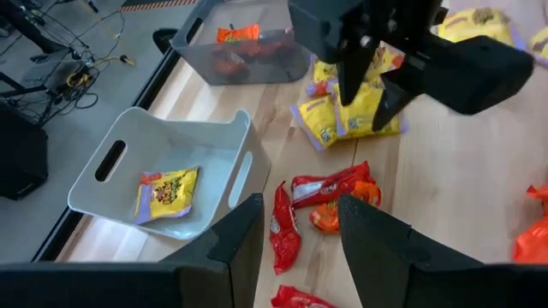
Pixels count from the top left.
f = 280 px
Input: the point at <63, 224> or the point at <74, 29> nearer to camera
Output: the point at <63, 224>
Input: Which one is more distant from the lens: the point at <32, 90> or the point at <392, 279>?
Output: the point at <32, 90>
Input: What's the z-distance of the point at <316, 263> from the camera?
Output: 25.8 cm
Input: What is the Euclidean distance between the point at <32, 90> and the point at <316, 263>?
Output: 329.7 cm
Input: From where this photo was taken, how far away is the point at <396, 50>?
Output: 33.4 cm
